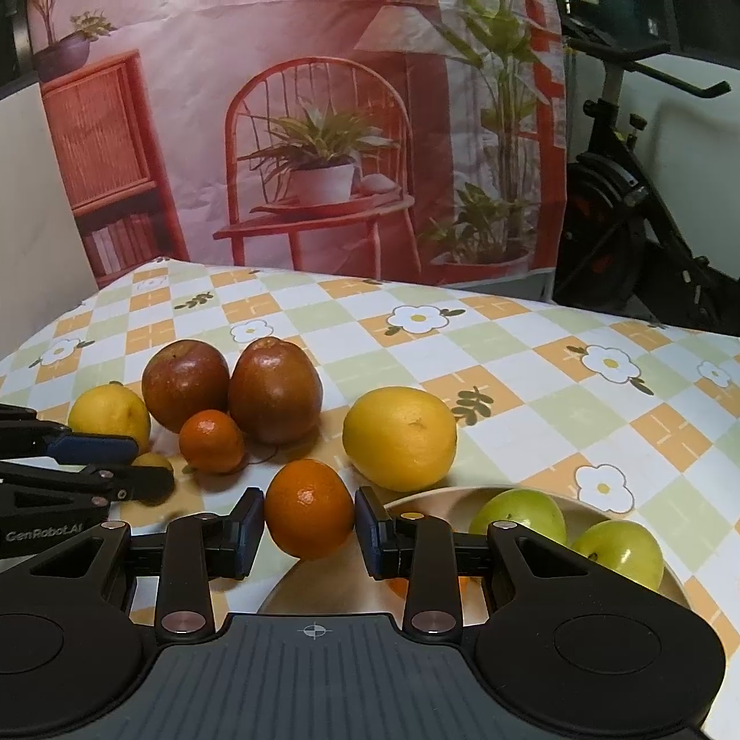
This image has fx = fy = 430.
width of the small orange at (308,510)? 3.0 cm
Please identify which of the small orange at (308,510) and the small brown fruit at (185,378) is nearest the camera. the small orange
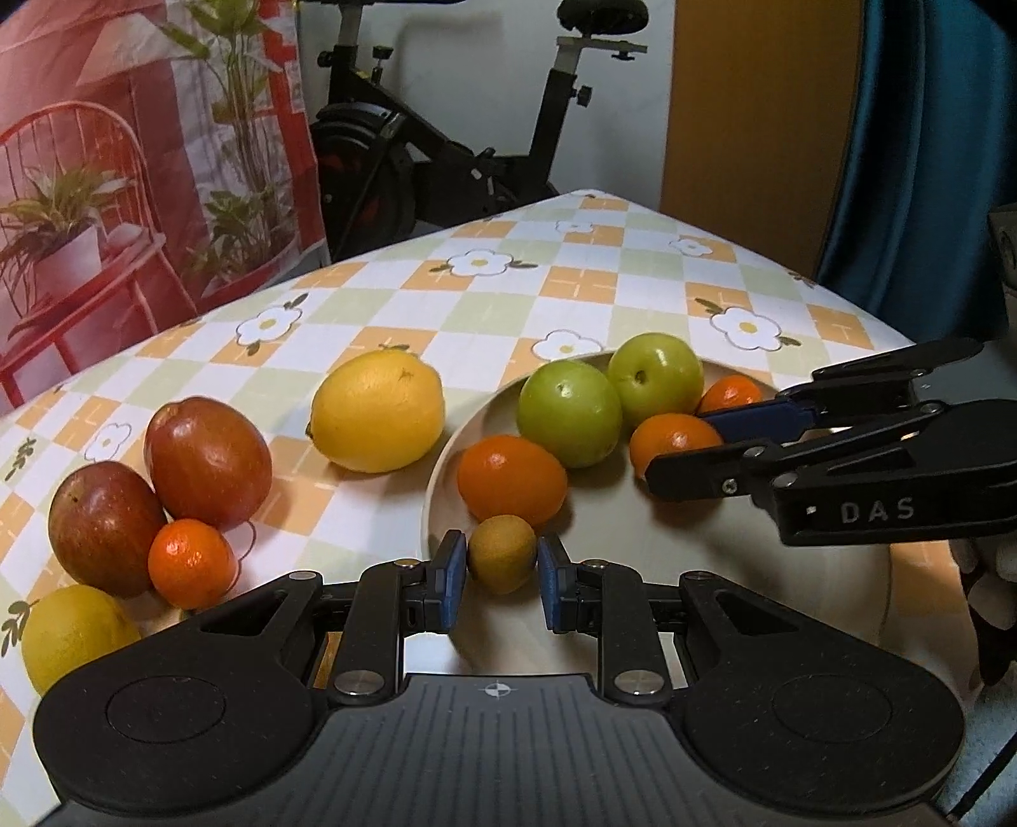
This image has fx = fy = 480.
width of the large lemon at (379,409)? 6.0 cm
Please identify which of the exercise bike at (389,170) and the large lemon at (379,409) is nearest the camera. the large lemon
